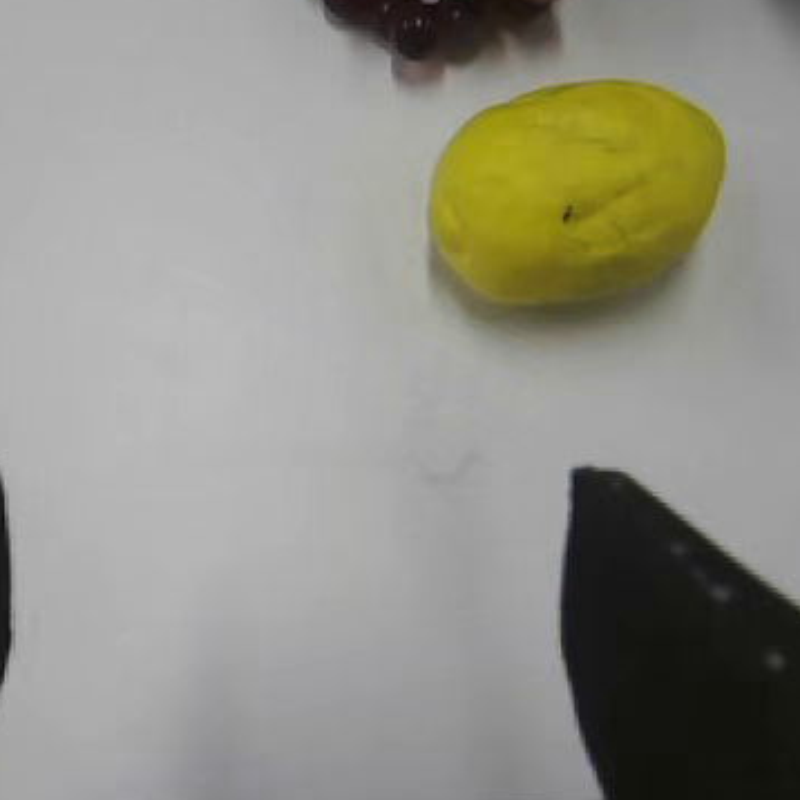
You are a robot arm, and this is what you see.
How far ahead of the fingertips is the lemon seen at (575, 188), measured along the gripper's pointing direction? 176 millimeters.
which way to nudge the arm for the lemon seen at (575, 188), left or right Right.
